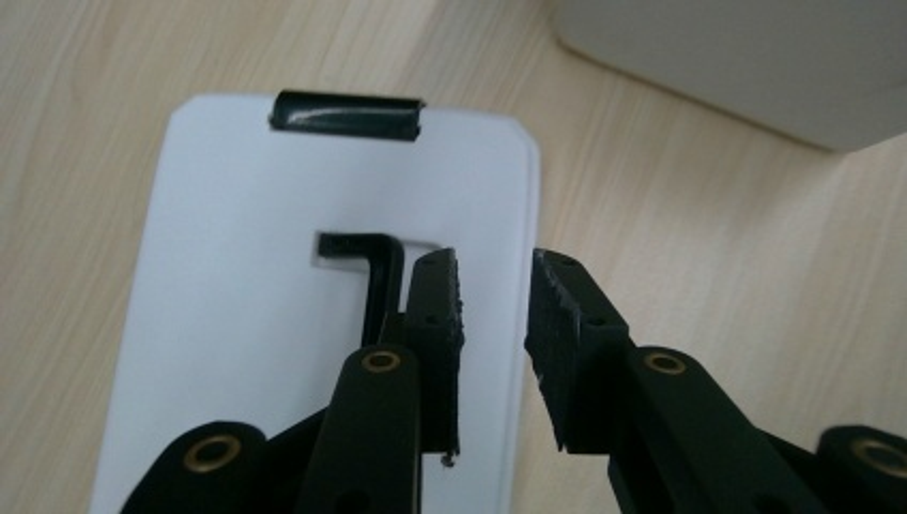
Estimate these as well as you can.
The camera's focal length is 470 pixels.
**Question:** The black clip: how wide?
**Answer:** Roughly 0.019 metres.

**Question:** What is the distance between the camera and the black clip?
**Answer:** Roughly 0.209 metres.

**Question:** what length is the black clip
**Answer:** Roughly 0.067 metres.

